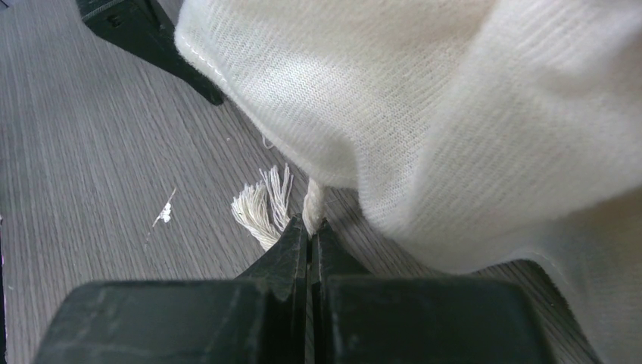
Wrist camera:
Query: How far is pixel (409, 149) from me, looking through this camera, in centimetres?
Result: 6.5 centimetres.
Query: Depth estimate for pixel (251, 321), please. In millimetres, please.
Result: 35 millimetres.
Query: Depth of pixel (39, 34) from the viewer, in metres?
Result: 0.289 metres.
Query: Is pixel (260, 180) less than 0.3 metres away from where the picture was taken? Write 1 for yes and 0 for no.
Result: 1
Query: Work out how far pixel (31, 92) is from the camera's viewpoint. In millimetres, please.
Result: 254 millimetres.
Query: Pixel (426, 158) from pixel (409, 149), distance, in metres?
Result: 0.004 metres.
